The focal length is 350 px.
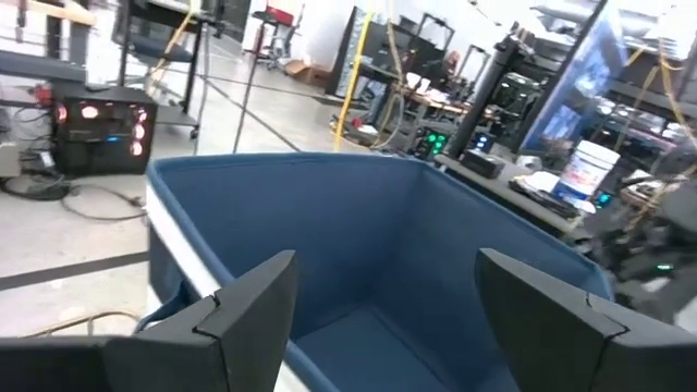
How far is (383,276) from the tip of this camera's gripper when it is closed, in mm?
463

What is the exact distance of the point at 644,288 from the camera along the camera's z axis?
412 mm

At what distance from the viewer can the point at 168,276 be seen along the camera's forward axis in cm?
23.0

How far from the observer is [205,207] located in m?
0.290

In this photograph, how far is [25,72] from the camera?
1.680 metres

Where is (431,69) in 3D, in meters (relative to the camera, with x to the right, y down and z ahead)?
(1.112, -1.800, 4.852)

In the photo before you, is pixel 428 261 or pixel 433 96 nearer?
pixel 428 261

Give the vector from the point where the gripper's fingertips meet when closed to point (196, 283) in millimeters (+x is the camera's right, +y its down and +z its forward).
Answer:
(-96, 28, 86)

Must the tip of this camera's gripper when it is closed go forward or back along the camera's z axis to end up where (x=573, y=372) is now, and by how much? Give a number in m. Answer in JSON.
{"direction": "back", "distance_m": 0.044}

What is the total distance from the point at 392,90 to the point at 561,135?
12.339 ft

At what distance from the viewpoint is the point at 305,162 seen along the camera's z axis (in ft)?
1.212

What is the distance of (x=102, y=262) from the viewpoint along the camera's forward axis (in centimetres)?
154.6

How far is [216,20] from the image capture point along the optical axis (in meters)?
2.586

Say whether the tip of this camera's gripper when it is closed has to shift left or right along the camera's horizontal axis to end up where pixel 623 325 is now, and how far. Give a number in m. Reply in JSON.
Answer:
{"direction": "right", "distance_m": 0.037}

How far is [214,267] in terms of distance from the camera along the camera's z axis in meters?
0.173

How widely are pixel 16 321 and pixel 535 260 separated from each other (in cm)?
163.2

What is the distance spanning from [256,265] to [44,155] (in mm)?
2394

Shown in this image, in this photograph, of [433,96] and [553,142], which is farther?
[433,96]

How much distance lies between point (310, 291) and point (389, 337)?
0.164 m

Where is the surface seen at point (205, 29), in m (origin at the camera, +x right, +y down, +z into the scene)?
(-1.117, -1.300, 2.681)

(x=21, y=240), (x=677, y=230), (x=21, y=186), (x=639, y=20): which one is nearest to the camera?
(x=677, y=230)

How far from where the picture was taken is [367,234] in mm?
498

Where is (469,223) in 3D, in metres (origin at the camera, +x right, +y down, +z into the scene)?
(0.159, 0.032, 0.473)

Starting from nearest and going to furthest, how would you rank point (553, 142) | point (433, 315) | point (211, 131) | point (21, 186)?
point (433, 315) → point (553, 142) → point (21, 186) → point (211, 131)

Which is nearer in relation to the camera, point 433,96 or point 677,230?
point 677,230

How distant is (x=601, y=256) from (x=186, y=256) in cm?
52.4

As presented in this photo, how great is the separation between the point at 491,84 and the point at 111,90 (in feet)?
6.869
